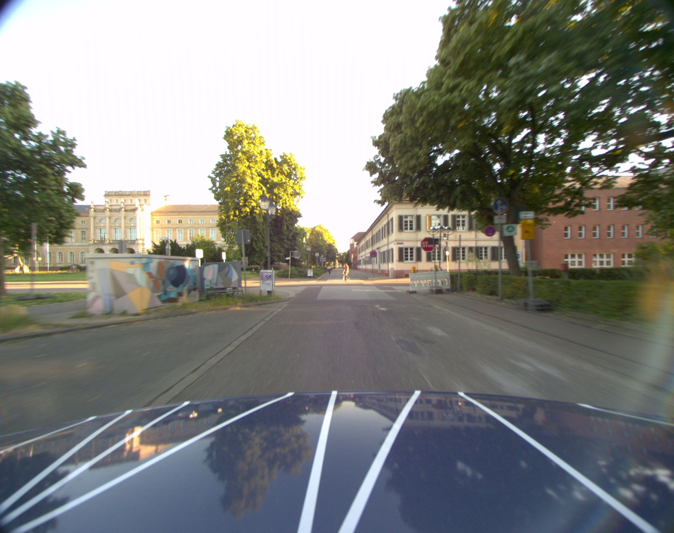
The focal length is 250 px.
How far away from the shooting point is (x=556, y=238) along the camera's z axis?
26600 mm

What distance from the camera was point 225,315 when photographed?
26.2 ft

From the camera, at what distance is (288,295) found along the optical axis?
44.9 feet

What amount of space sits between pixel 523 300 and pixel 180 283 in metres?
12.0

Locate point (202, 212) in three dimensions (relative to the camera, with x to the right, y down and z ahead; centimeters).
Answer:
(-4003, -1603, 7262)

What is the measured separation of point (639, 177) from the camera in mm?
10071

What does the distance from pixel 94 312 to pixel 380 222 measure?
33.7 metres

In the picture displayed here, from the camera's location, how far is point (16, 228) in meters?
11.8

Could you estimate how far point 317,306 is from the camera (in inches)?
389

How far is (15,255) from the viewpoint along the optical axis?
11.0 meters

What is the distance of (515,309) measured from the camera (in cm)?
809

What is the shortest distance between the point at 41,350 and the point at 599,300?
1220 centimetres

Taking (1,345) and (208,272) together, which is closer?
(1,345)

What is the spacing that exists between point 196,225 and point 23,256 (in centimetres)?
6832

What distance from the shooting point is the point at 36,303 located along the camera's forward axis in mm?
9025

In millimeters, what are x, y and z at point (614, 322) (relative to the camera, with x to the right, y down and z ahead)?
(6357, 1281, 5696)

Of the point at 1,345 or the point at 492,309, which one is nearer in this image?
the point at 1,345

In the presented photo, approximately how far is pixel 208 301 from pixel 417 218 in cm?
2300

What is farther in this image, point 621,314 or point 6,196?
point 6,196

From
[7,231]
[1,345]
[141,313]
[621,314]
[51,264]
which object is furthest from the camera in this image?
[51,264]

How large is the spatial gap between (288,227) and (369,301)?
2809 centimetres

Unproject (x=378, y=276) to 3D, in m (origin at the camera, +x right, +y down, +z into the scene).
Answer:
(5.54, 1.37, 32.62)

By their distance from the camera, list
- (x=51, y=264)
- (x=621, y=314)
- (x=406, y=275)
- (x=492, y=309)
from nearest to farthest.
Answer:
(x=621, y=314) < (x=492, y=309) < (x=406, y=275) < (x=51, y=264)
